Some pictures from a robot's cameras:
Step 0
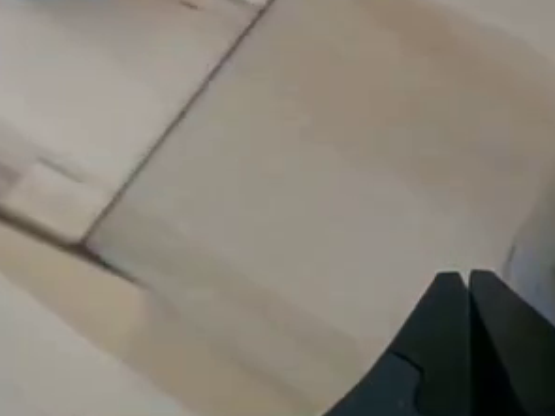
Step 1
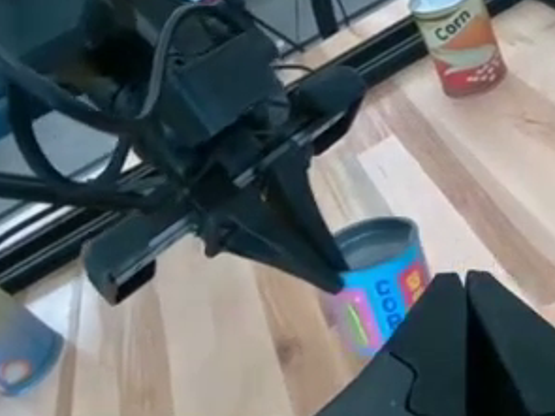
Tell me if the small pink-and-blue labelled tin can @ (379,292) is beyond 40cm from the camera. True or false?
false
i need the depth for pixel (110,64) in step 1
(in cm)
32.2
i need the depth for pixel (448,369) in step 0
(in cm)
6.7
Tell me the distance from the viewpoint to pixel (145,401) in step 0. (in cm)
20.4
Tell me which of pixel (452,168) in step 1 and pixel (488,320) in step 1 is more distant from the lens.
pixel (452,168) in step 1
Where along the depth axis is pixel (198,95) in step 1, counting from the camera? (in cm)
30.2
